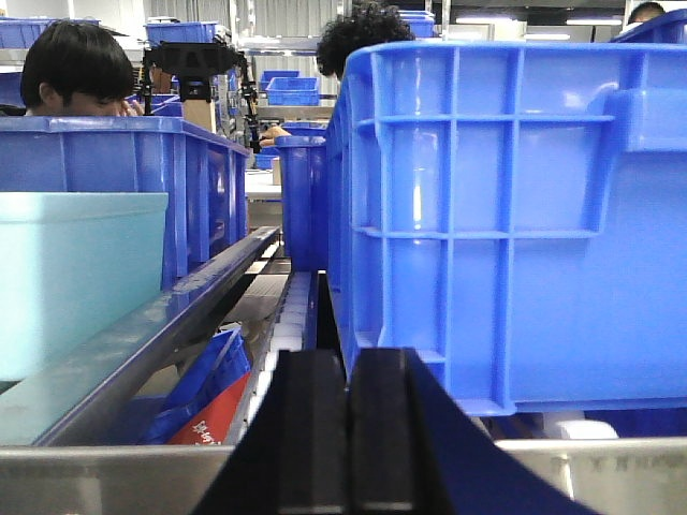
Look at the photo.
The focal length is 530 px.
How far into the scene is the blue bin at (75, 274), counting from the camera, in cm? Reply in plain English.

The camera sees the blue bin at (75, 274) at a depth of 32.0 centimetres.

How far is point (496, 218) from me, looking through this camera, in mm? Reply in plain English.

From the viewpoint of this photo, point (496, 218) is 240 millimetres away.

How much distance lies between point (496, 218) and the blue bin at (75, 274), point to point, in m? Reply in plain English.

The vector from point (496, 218) to the blue bin at (75, 274) has a length of 0.241 metres.

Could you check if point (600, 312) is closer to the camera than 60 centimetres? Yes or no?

Yes

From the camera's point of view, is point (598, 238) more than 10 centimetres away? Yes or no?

Yes

